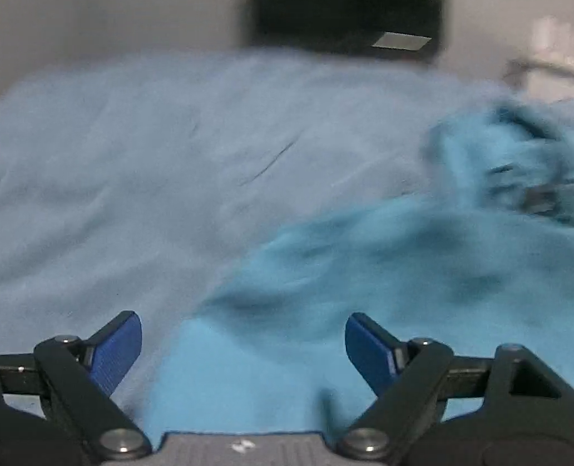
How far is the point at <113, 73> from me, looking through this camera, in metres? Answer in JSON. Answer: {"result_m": 0.782}
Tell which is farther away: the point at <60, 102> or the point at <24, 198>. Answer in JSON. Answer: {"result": "point at <60, 102>"}
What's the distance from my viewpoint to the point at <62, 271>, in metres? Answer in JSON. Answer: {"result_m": 0.290}
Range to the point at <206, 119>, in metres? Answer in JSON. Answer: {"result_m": 0.553}
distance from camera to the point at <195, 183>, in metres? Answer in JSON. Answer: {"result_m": 0.404}
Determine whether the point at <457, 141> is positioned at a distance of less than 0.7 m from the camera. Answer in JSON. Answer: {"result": true}
